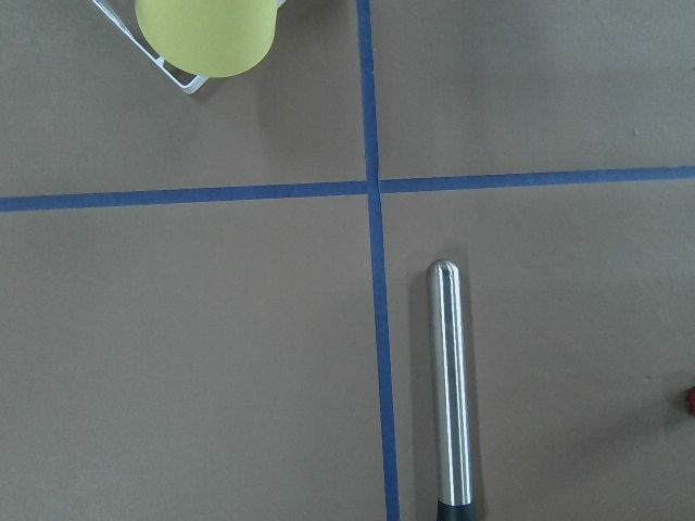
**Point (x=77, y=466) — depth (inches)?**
I'd estimate 14.0 in.

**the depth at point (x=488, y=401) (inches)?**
Looks like 15.0 in.

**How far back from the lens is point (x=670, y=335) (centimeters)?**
Approximately 39.2 cm.

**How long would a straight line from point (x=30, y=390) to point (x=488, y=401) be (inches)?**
Looks like 12.9 in.

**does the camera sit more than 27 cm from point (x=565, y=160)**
Yes.

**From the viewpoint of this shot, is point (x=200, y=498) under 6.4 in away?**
No.

